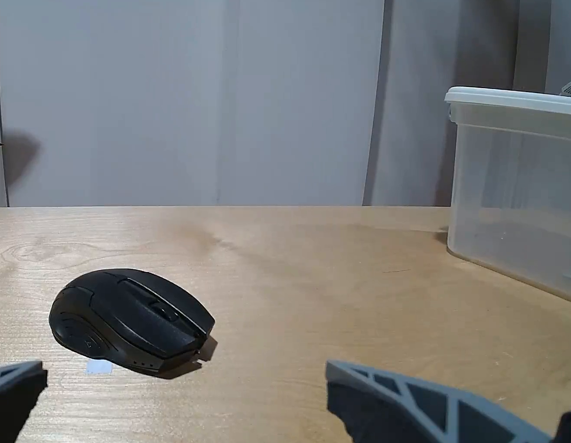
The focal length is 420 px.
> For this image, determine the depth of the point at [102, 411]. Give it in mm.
Around 184 mm
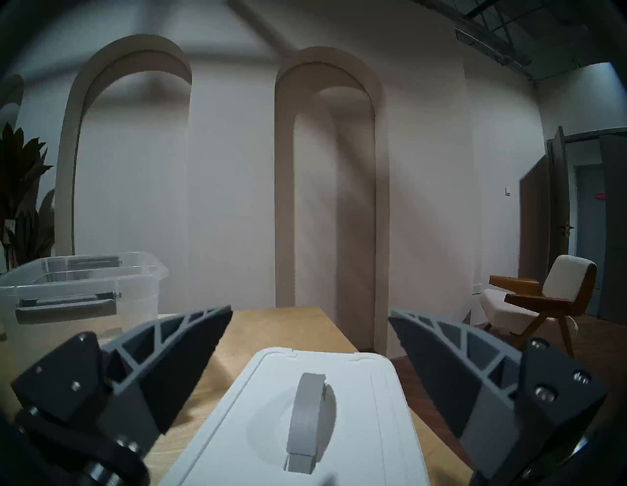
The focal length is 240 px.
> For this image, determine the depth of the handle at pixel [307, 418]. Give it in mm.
Around 195 mm
